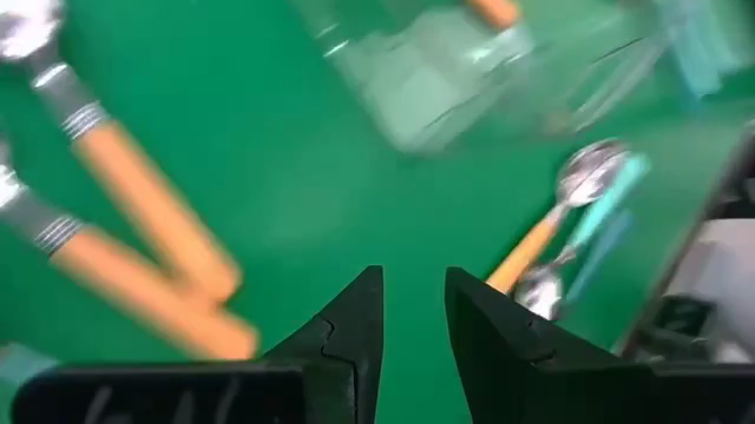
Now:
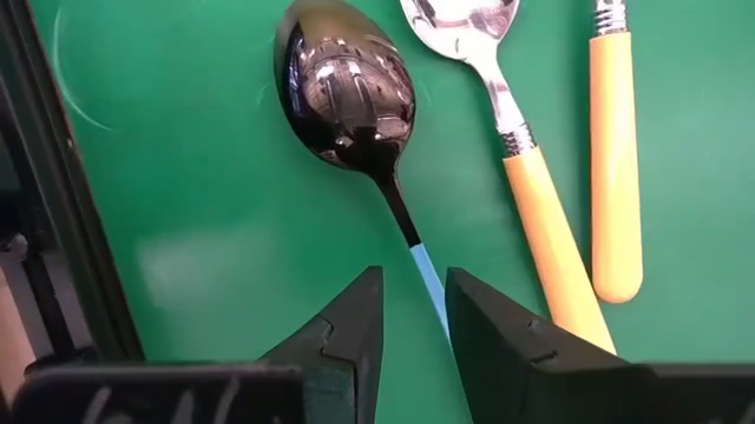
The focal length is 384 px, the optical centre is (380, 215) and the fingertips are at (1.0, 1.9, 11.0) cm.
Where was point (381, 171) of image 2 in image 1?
out of view
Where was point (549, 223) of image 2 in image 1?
[118, 275]
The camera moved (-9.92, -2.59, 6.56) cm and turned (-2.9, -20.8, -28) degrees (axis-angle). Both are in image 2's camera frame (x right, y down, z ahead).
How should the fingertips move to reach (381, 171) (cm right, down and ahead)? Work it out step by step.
Same point in image 1: out of view, so can't triangulate
Depth by eye ≈ 12.1 cm
Right of the camera = (x − centre x) × depth ÷ focal length = (381 − 380) × 12.1 ÷ 384 = 0.0 cm
Down from the camera = (y − centre y) × depth ÷ focal length = (171 − 215) × 12.1 ÷ 384 = -1.4 cm
Offset = (right, down, depth) − fingertips = (0.0, -1.4, 12.1) − (1.0, 1.9, 11.0) = (-1.0, -3.3, 1.1) cm
If I closed now, would that point be between the fingertips? no
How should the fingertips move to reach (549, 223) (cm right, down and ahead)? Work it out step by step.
Same point in image 1: (118, 275)
Lens distortion: small
Without the rotation = (118, 275) rotated by (2.9, 20.8, 28) degrees = (290, 169)
Shift in x = 290 − 549 = -259 px
Pixels from centre = 290 − 380 = -90 px
Depth = (focal length × move right − pixels from centre × move ahead) ÷ shift = (384 × (-9.92) − (-90) × 6.56) ÷ (-259) = (-3809.28 − (-590.4)) ÷ (-259) = -3218.88 ÷ (-259) = 12.4 cm
Right of the camera = (x − centre x) × depth ÷ focal length = (549 − 380) × 12.4 ÷ 384 = 5.5 cm
Down from the camera = (y − centre y) × depth ÷ focal length = (223 − 215) × 12.4 ÷ 384 = 0.3 cm
Offset = (right, down, depth) − fingertips = (5.5, 0.3, 12.4) − (1.0, 1.9, 11.0) = (4.5, -1.6, 1.4) cm
If I closed now, would that point be between the fingertips? no
